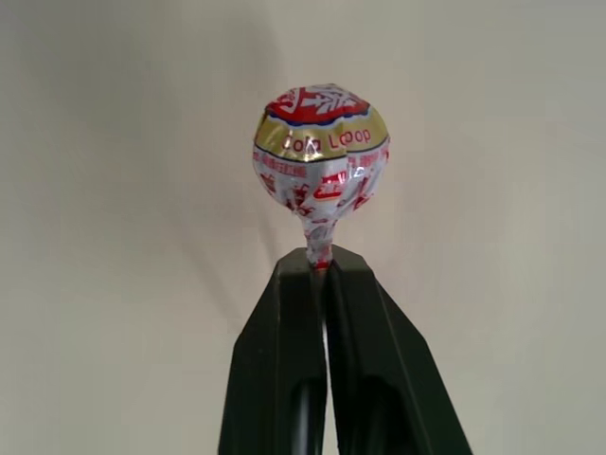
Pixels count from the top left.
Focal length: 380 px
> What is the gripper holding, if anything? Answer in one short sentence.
The gripper is holding a wrapped lollipop by its stick.
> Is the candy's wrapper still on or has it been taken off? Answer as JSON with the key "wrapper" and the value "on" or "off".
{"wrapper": "on"}
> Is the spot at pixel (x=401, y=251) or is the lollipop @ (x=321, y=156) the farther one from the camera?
spot at pixel (x=401, y=251)
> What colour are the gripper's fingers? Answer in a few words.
Black
